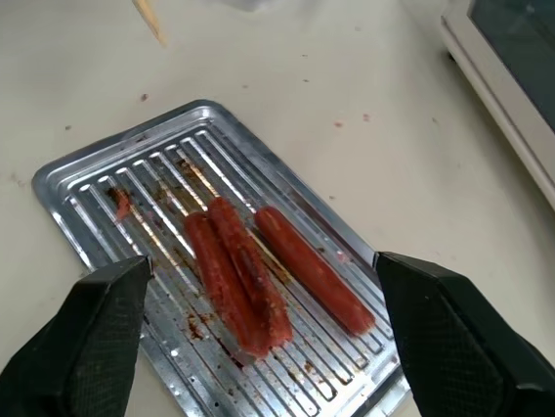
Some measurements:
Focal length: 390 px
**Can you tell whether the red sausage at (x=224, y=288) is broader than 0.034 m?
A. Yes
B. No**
B. No

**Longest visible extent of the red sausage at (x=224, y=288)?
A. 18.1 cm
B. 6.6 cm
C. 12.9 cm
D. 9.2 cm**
D. 9.2 cm

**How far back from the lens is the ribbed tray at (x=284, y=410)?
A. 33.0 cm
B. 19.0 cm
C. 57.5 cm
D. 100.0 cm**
B. 19.0 cm

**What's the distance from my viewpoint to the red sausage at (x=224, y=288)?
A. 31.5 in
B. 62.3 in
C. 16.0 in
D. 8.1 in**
D. 8.1 in

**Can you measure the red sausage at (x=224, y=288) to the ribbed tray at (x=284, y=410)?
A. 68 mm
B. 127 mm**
A. 68 mm

